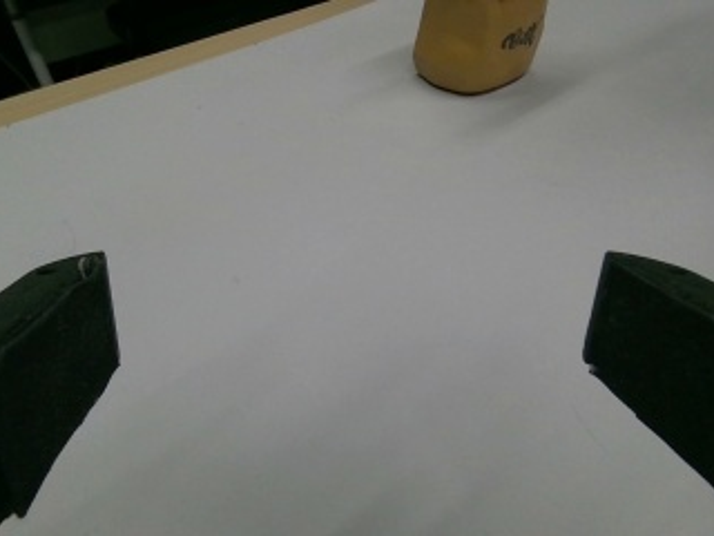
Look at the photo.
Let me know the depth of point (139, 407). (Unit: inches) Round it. 6 inches
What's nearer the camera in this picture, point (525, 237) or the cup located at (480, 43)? point (525, 237)
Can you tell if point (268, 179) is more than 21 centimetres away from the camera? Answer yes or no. yes
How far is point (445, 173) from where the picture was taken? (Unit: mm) 267 millimetres
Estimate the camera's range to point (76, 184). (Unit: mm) 259 millimetres
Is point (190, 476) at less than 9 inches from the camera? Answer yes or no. yes
